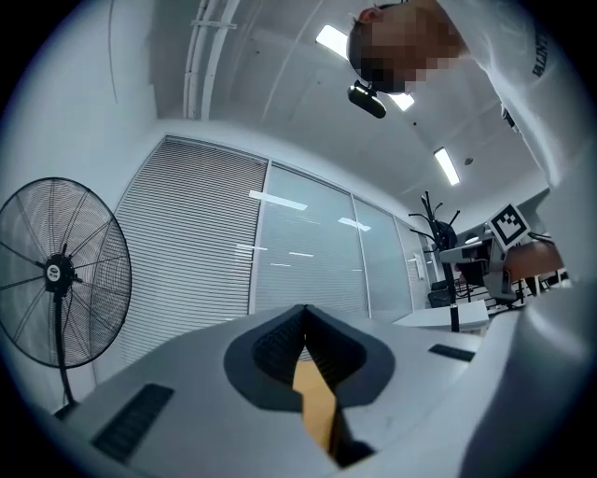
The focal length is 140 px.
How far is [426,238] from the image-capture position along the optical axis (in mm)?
2930

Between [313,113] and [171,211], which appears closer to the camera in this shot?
[171,211]

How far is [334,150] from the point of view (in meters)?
2.020

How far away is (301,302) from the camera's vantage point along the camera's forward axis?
0.942m

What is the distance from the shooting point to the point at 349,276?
1.230 m

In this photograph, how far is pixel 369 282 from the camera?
1329 mm

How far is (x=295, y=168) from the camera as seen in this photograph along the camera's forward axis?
1385 mm

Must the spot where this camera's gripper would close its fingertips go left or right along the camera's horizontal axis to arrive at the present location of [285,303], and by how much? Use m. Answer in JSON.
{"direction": "left", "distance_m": 0.101}

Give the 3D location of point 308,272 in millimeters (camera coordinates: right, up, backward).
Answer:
(66, -272, -1057)

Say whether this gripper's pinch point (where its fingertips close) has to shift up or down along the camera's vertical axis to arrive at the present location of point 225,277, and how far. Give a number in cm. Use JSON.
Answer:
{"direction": "down", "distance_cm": 19.9}

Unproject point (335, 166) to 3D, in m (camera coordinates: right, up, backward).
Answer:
(0.501, 0.985, -1.827)

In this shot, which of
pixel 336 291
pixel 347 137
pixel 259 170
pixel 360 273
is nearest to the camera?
pixel 336 291

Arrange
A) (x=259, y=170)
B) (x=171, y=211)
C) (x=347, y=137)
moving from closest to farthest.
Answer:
(x=171, y=211) → (x=259, y=170) → (x=347, y=137)

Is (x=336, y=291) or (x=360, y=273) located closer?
(x=336, y=291)

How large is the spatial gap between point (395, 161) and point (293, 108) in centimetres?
210.9

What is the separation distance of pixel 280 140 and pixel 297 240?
1.270 metres

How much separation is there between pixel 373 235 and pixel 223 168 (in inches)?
70.05

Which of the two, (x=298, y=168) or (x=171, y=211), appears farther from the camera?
(x=298, y=168)

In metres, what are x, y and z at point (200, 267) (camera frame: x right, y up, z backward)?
(-0.602, -0.186, -0.739)

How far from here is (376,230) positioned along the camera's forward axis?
5.662ft

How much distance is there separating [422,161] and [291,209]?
3.121 m

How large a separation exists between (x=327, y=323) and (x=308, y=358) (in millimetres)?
1076

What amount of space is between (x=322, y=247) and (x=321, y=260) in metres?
0.111

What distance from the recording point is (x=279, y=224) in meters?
1.091

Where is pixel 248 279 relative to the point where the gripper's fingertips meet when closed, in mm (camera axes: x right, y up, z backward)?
(-334, -221, -740)

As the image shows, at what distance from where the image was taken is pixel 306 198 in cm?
133.3

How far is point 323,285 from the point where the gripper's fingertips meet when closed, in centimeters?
103.5
